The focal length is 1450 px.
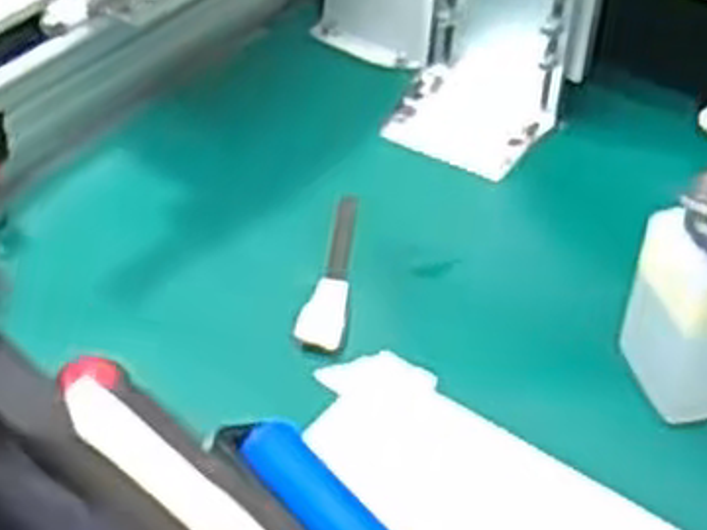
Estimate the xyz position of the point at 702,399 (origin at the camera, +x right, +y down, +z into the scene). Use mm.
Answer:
(146, 57, 609)

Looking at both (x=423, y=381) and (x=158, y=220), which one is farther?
(x=158, y=220)

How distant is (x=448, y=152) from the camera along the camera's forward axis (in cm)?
73.9

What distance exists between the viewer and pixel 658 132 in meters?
0.72

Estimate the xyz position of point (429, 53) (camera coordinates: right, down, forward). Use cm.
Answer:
(4.1, -11.4, 79.3)

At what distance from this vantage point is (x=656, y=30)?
71.6cm

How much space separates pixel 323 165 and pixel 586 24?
0.479ft

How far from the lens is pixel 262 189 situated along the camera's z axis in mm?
713

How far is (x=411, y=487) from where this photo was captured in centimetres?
57.2

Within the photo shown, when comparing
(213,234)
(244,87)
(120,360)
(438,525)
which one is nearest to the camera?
(438,525)

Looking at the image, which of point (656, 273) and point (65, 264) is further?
point (65, 264)

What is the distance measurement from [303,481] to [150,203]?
20.7 centimetres

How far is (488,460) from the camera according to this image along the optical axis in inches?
23.06

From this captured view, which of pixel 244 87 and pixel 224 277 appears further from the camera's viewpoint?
pixel 244 87

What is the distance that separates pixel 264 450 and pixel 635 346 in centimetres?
17.3

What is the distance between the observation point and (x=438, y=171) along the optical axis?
72.7 centimetres

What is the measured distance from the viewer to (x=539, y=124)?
75.1 centimetres

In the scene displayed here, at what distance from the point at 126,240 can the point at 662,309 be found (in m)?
0.25

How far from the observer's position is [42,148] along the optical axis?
0.69 metres

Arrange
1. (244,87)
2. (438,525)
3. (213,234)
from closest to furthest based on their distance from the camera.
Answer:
(438,525), (213,234), (244,87)

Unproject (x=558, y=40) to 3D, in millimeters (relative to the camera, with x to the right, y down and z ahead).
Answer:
(101, -111, 726)

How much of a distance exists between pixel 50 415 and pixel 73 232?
0.892 feet

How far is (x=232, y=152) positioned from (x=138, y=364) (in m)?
0.15
